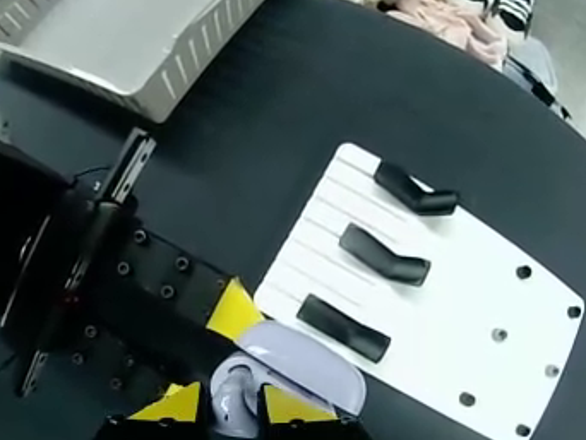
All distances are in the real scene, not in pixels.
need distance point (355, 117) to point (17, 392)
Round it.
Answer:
33 centimetres.
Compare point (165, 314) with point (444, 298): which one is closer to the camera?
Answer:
Point (165, 314).
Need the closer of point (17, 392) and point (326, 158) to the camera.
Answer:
Point (17, 392).
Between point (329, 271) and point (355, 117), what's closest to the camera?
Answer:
Point (329, 271).
